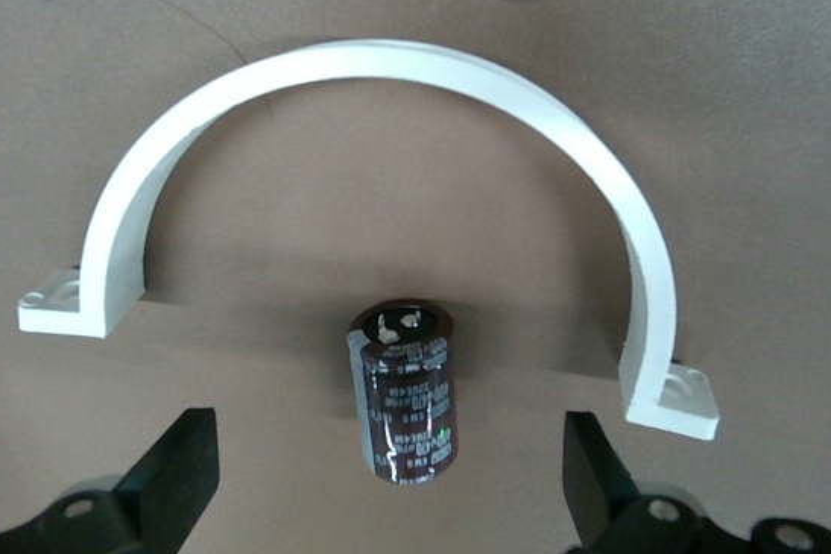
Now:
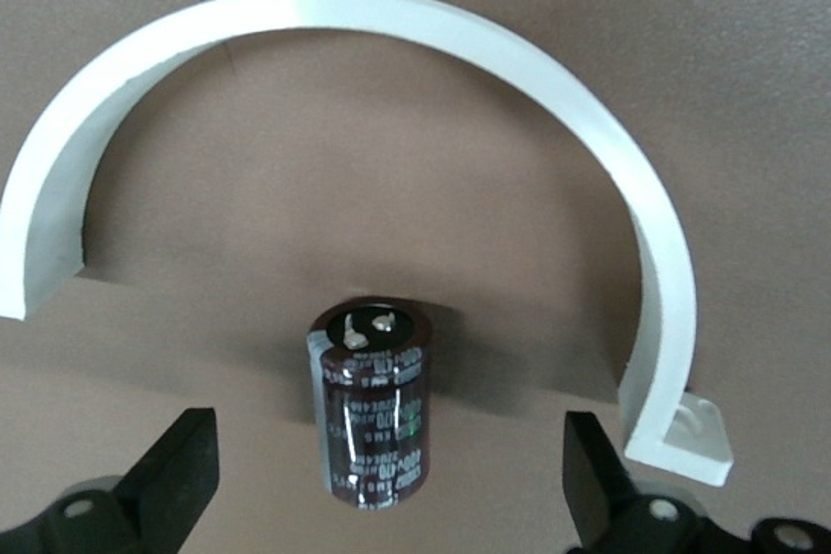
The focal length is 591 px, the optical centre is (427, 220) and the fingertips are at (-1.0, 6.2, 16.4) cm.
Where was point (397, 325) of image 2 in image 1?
[422, 321]
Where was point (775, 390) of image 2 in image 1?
[753, 357]
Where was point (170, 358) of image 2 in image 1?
[223, 364]
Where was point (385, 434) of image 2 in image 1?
[420, 415]
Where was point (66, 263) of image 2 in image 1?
[132, 288]
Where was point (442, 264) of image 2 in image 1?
[458, 267]
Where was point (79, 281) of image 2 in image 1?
[142, 304]
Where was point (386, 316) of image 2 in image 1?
[413, 314]
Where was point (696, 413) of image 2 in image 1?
[686, 381]
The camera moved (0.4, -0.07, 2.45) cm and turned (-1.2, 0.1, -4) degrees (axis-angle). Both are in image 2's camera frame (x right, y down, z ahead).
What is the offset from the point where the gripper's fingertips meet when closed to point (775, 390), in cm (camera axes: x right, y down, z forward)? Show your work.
In image 1: (753, 357)
Lens distortion: small
With the camera's turn undone = (753, 357) rotated by (1.2, -0.1, 4) degrees = (740, 366)
Parallax in x = 740 - 775 = -35 px
Pixels from centre = 740 - 427 = 313 px
Depth = (focal length · move right - pixels from centre · move ahead) / parallax = (591 · 0.4 - 313 · 2.45) / (-35) = (236.4 - 766.85) / (-35) = -530.45 / (-35) = 15.2 cm
Right of the camera ≈ 9.1 cm
Down from the camera ≈ 4.4 cm
Offset = (right, down, depth) - fingertips = (9.1, 4.4, 15.2) - (-1.0, 6.2, 16.4) = (10.1, -1.8, -1.2) cm
Would closing now pinch that exact spot? no
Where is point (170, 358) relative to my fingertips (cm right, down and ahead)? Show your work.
In image 1: (223, 364)
Lens distortion: small
With the camera's turn undone = (223, 364) rotated by (1.2, -0.1, 4) degrees = (214, 337)
Parallax in x = 214 - 170 = 44 px
Pixels from centre = 214 - 427 = -213 px
Depth = (focal length · move right - pixels from centre · move ahead) / parallax = (591 · 0.4 - (-213) · 2.45) / 44 = (236.4 - (-521.85)) / 44 = 758.25 / 44 = 17.2 cm
Right of the camera = (x - centre x) · depth / focal length = (170 - 427) · 17.2 / 591 = -7.5 cm
Down from the camera = (y - centre y) · depth / focal length = (358 - 220) · 17.2 / 591 = 4.0 cm
Offset = (right, down, depth) - fingertips = (-7.5, 4.0, 17.2) - (-1.0, 6.2, 16.4) = (-6.5, -2.2, 0.8) cm
Would closing now pinch that exact spot? no
